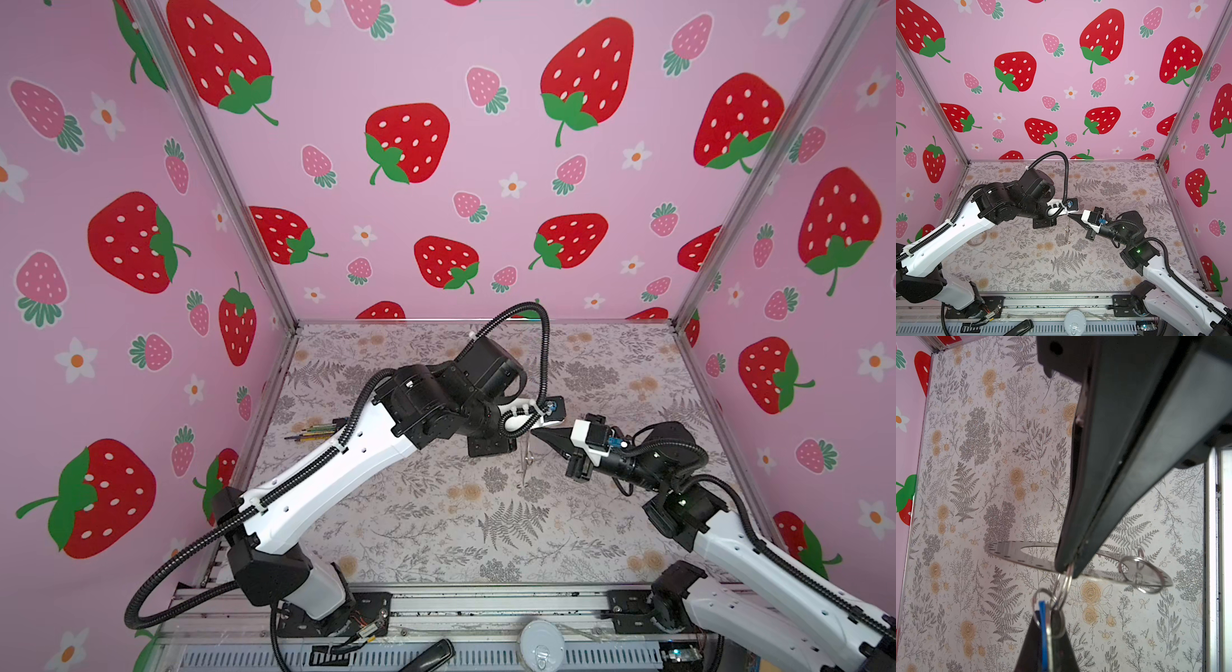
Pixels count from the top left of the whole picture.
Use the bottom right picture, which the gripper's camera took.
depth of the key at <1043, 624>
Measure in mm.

74 mm

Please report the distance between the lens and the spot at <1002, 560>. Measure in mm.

424 mm

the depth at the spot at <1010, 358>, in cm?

49.8 cm

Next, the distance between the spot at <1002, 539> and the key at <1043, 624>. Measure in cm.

38.7 cm

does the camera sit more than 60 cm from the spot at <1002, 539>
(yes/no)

no

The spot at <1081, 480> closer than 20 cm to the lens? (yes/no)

yes

